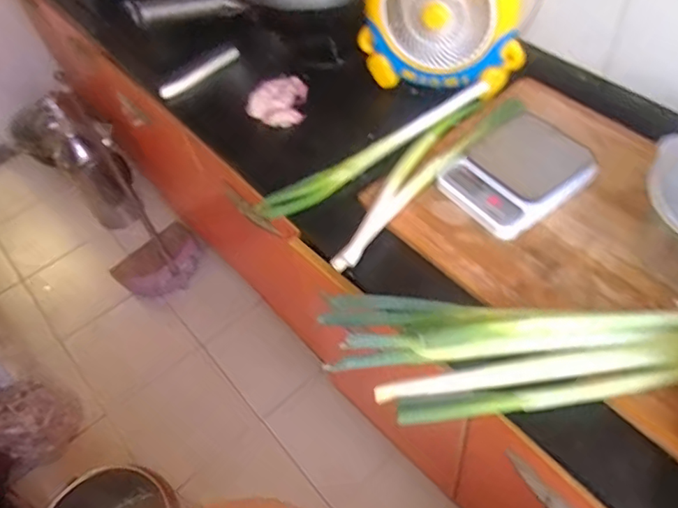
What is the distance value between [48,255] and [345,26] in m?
1.426

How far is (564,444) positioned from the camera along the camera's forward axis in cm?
73.1

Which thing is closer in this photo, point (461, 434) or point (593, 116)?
point (593, 116)

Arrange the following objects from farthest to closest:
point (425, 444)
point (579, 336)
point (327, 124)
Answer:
point (425, 444), point (327, 124), point (579, 336)

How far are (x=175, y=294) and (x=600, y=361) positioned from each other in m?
1.368

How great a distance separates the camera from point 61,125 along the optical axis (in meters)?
1.831

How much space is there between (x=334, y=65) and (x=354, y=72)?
0.134ft

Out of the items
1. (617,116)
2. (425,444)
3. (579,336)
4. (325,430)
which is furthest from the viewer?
(325,430)

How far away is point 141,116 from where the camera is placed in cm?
162.2

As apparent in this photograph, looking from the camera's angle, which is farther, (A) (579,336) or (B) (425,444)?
(B) (425,444)

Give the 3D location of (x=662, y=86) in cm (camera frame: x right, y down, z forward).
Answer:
(46.3, -24.1, 77.6)

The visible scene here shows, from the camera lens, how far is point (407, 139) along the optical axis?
880 mm

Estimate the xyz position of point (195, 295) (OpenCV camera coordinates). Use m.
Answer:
(-0.431, 0.125, 1.717)

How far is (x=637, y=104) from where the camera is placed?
819mm

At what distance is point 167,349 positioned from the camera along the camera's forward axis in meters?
1.659

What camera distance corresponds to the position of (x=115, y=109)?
170.4 cm

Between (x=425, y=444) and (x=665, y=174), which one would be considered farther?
(x=425, y=444)

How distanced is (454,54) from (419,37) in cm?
6.2

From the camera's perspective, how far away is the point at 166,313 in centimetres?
170.9

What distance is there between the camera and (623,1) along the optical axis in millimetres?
764

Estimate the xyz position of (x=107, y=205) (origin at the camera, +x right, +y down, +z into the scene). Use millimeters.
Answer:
(-784, -165, 1954)

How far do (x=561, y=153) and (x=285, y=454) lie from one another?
1.088 metres

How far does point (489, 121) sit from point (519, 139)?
0.076 m
